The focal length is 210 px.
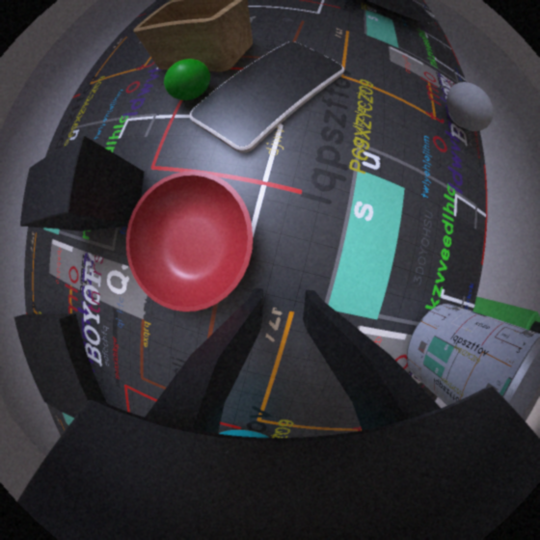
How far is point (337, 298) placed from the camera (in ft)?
0.491

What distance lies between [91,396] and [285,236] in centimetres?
26.2

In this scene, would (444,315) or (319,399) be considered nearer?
(444,315)

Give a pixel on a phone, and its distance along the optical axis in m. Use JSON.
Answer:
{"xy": [264, 94], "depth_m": 0.131}

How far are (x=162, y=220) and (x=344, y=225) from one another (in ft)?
0.438

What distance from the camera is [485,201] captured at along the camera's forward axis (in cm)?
13.8

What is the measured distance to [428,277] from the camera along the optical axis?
0.147m

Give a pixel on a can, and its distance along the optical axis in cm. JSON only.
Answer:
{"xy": [470, 355], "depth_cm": 8.2}

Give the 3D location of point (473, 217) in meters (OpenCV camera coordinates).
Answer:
(0.206, -0.053, 0.141)

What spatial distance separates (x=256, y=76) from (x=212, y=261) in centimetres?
16.3

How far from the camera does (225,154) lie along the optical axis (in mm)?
144

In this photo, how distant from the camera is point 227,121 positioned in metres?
0.134

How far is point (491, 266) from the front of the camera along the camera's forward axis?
0.733m

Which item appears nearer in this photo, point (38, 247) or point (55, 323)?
point (55, 323)

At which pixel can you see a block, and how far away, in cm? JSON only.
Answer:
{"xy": [81, 189], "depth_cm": 8.2}

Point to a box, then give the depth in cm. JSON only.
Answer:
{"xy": [59, 361], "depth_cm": 13.5}

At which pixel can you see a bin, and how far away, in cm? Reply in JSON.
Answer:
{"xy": [203, 48], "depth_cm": 10.5}

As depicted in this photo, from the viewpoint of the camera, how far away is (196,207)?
143 mm

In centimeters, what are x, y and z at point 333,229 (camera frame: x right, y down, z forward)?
(4.5, -2.9, 14.6)

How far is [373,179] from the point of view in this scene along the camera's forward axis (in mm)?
142

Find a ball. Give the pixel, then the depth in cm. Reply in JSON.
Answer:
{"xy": [187, 79], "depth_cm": 10.8}

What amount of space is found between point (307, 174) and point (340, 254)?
0.208 feet
